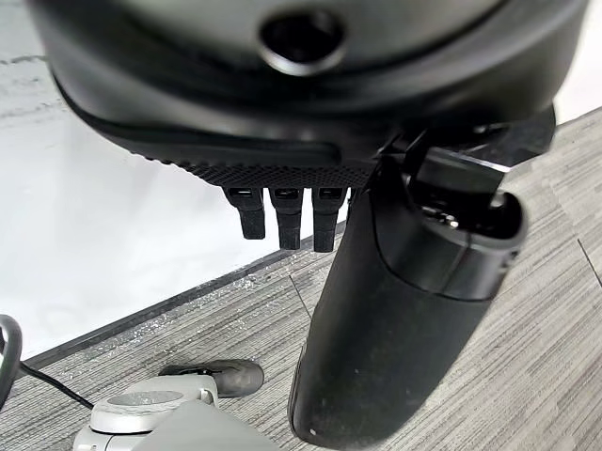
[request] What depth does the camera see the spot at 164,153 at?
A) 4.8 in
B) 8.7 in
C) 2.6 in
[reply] C
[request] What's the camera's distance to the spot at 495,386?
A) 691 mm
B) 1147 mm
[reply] A
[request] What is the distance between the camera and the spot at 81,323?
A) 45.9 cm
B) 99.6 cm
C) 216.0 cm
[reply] A
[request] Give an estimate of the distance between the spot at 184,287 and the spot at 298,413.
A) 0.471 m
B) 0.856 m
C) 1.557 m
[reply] A
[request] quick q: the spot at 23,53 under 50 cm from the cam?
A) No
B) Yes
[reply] B
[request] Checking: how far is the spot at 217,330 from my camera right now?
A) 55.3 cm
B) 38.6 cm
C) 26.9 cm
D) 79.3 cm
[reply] A
